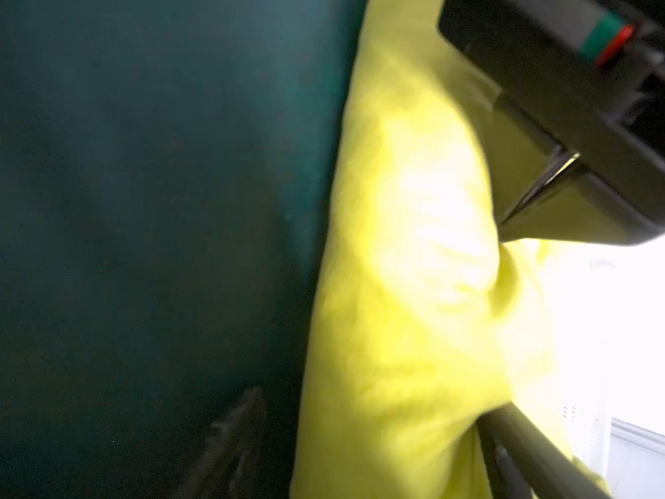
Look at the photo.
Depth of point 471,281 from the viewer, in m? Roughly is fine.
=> 0.08 metres
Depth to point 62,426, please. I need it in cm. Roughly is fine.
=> 7 centimetres
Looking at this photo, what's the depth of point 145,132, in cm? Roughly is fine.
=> 8 centimetres
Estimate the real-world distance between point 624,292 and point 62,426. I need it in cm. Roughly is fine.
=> 76 centimetres
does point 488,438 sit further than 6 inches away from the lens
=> nope
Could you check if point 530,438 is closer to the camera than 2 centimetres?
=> nope
